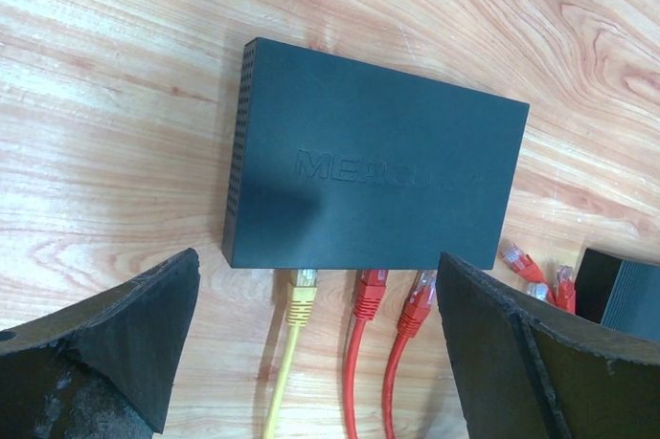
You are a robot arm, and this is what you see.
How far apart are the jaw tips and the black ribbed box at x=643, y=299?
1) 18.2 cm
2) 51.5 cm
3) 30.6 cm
3)
